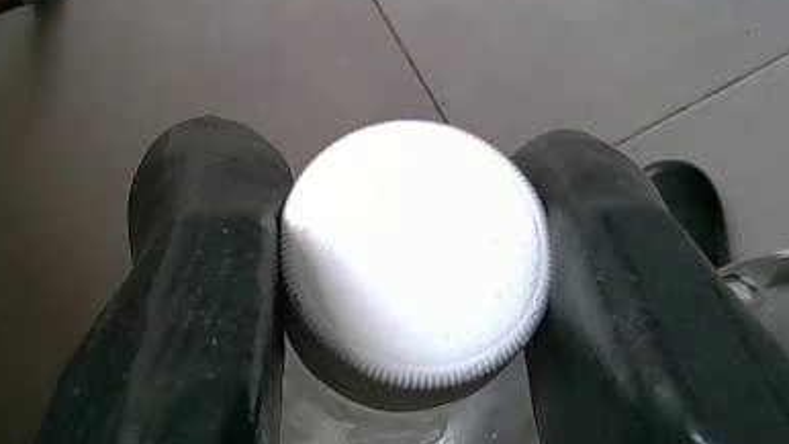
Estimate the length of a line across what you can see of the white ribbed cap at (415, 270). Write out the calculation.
True span ~ 2.7 cm
Edges: (415, 121), (415, 387)
Span in pixels = 387 - 121 = 266 px
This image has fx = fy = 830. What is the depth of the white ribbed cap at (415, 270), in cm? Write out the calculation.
Distance from the camera = focal length * true span / span in pixels = 830 * 2.7 / 266 = 8.4 cm
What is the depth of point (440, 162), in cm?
8.5
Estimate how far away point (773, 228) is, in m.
0.625
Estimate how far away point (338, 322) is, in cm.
7.6
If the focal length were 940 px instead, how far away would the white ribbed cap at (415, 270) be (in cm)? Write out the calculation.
Distance from the camera = focal length * true span / span in pixels = 940 * 2.7 / 266 = 9.5 cm
